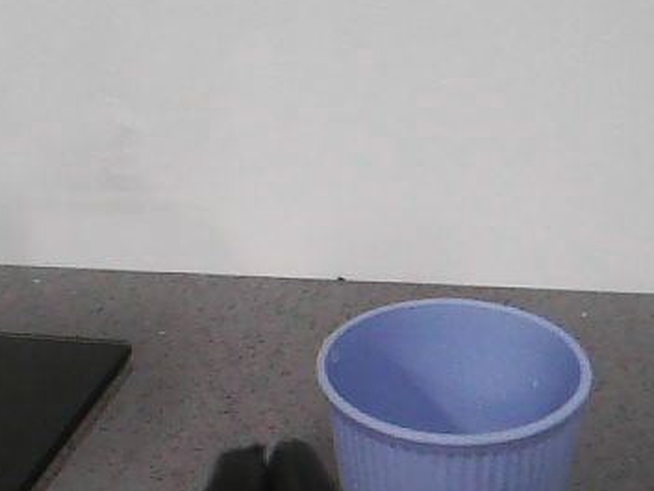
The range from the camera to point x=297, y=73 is 53.4 centimetres.
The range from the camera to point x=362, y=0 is 51.1 centimetres.
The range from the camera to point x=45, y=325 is 54.2 centimetres.
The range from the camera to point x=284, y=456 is 10.9 centimetres.
